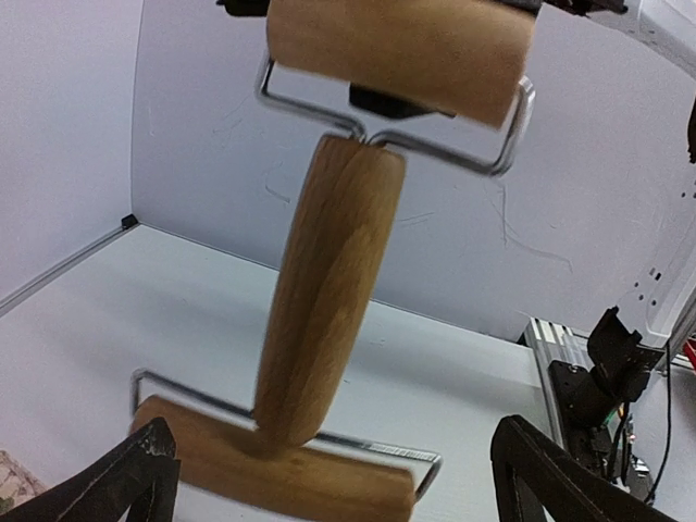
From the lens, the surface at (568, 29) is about 0.359 meters away.
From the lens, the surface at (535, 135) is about 0.430 meters away.
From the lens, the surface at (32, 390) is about 0.275 meters away.
